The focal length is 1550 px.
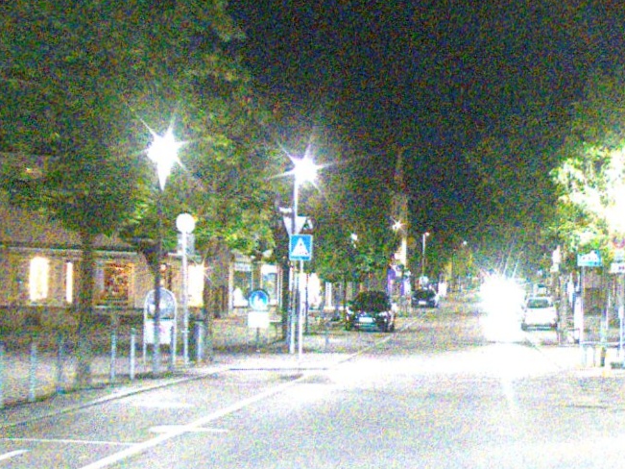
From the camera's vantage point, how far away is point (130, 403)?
23876 mm

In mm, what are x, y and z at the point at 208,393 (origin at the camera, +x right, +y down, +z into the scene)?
(-1729, 2556, 26472)

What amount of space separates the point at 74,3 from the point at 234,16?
9.71 feet

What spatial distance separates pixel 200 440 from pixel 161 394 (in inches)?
315

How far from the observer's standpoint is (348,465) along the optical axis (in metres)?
15.3

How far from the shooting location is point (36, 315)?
64.7 metres

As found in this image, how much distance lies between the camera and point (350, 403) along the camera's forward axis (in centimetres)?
2440

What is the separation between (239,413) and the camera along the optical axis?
71.9ft

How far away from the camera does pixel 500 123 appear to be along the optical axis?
53.7 m

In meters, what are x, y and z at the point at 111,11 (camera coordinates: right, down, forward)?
(-2.89, -3.10, 23.36)

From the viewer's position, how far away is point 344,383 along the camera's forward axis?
98.4 feet

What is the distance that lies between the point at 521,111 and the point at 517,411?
1326 inches

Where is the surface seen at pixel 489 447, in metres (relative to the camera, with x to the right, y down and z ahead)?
(1.92, 2.22, 16.79)

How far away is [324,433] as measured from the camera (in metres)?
18.8

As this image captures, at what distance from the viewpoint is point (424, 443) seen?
1741 centimetres

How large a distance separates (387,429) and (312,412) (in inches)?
114
